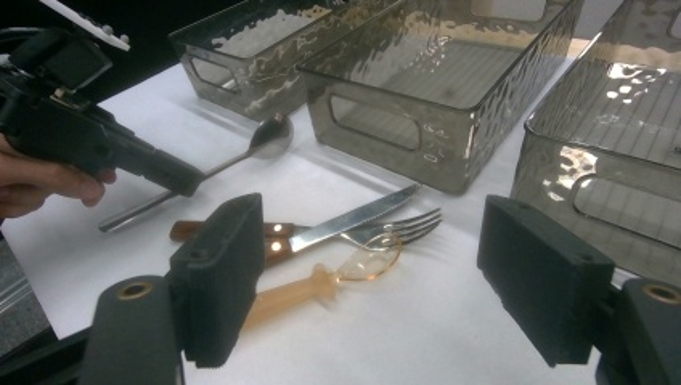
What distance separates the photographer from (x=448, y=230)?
24.3cm

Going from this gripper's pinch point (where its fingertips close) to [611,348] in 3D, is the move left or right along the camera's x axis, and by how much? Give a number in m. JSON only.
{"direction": "right", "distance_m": 0.042}

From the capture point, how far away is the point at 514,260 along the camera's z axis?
0.086 meters

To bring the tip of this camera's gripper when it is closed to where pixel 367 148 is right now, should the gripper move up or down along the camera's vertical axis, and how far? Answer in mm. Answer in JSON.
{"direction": "up", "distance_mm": 44}

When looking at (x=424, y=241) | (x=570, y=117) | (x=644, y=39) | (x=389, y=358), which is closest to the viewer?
(x=389, y=358)

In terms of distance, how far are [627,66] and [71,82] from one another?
48.1 cm

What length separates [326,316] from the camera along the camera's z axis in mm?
211

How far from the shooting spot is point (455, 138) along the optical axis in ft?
0.745

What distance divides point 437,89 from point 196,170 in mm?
254

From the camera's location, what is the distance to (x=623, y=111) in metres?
0.302

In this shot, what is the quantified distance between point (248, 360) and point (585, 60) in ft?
0.988

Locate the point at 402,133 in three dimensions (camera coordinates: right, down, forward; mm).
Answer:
(49, -47, 277)

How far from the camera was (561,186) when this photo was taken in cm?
19.4

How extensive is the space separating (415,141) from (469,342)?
0.146 meters

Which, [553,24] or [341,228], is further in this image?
[553,24]

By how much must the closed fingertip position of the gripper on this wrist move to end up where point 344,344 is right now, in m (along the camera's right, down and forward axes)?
(-0.006, 0.079, 0.085)

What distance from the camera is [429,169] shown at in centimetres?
25.8

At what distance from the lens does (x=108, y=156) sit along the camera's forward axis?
0.762 feet

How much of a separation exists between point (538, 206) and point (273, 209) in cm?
18.9

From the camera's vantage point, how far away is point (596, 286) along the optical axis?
0.068 metres

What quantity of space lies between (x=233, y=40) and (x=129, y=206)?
0.851 ft

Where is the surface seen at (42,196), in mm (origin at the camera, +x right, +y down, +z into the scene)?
(-207, 2, 241)

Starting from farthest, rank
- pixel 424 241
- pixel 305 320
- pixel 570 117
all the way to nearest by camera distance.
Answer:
pixel 570 117, pixel 424 241, pixel 305 320

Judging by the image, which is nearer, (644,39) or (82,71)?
(82,71)

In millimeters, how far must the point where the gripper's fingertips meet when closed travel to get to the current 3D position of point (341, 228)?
137

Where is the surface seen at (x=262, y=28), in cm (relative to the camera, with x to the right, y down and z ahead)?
(-10.7, -22.9, 48.1)
